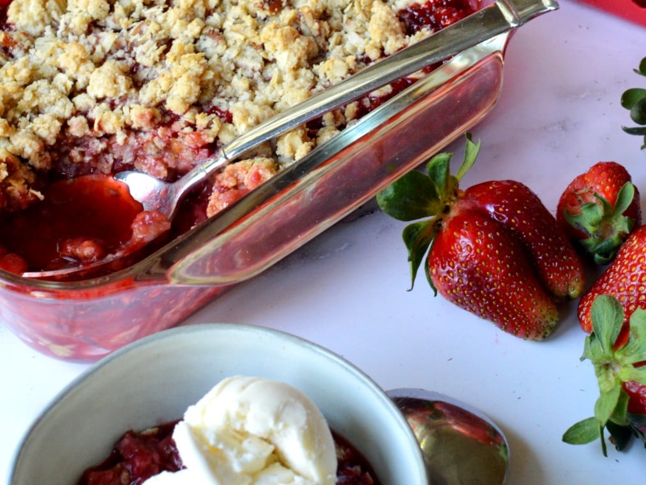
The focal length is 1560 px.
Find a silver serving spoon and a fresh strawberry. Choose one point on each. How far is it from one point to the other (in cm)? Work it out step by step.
Silver serving spoon: pixel (352, 89), depth ≈ 52.7 cm
Fresh strawberry: pixel (486, 246), depth ≈ 49.9 cm
Gap across the image ≈ 6.8 cm
Depth gap = 52.7 - 49.9 = 2.8 cm
Straight-line distance = sqrt(gap across the image^2 + depth gap^2) = sqrt(6.8^2 + 2.8^2) = 7.4 cm
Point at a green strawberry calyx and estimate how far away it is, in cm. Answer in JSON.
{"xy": [623, 369], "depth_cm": 46.9}
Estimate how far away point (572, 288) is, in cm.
51.6
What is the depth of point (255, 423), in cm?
43.5
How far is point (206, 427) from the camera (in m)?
0.434
